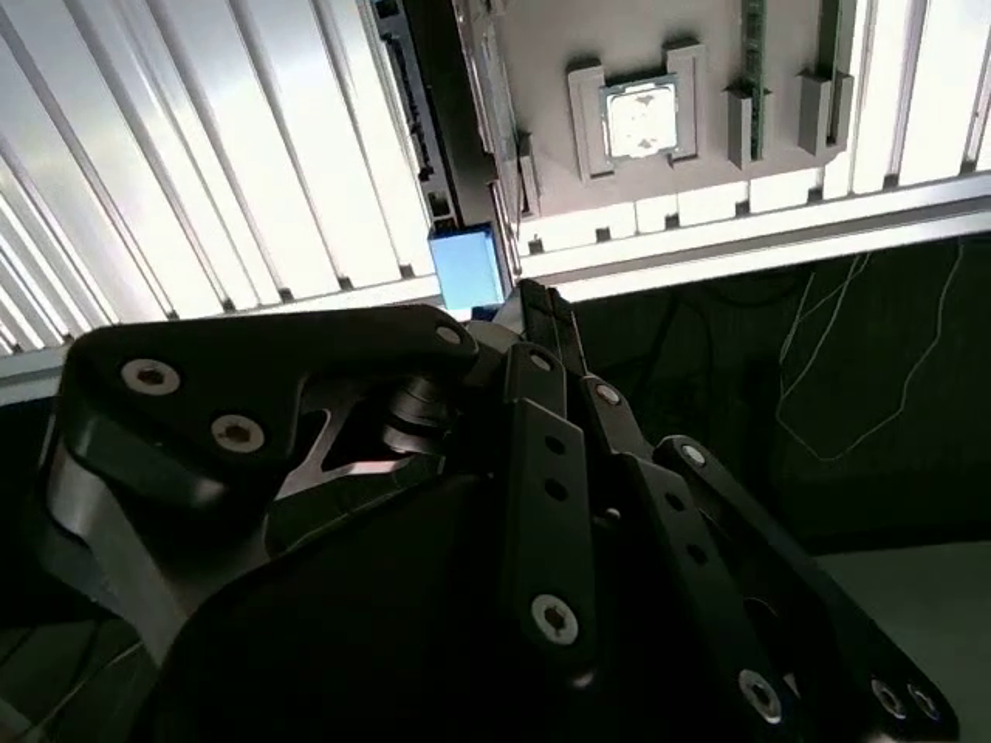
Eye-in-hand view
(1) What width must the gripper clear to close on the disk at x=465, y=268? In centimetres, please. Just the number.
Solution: 2.0
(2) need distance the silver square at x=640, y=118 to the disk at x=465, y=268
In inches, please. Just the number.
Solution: 6.3
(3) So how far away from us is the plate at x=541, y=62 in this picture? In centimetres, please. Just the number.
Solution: 29.8
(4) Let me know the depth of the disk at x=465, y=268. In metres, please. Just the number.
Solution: 0.197
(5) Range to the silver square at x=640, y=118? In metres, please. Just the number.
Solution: 0.300
